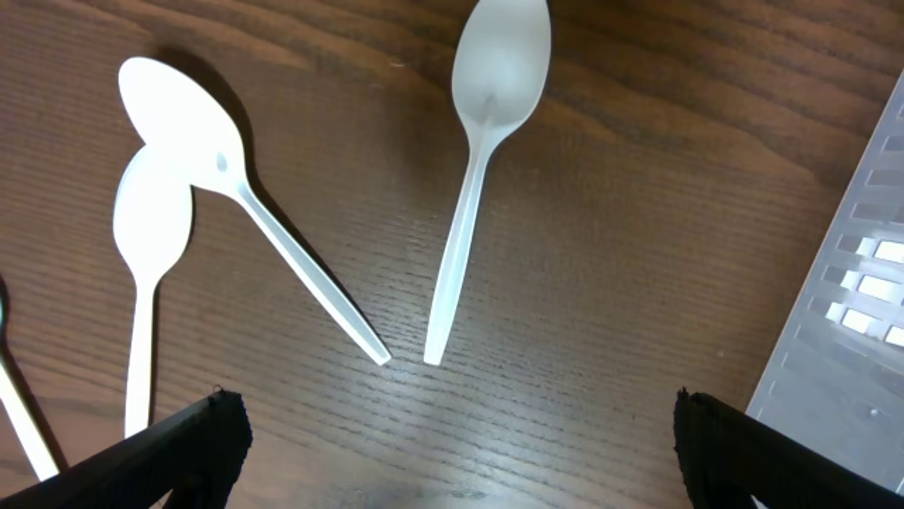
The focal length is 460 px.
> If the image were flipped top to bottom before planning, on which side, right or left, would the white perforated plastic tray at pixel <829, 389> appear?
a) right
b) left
a
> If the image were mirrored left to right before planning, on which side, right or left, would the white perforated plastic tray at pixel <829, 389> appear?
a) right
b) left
b
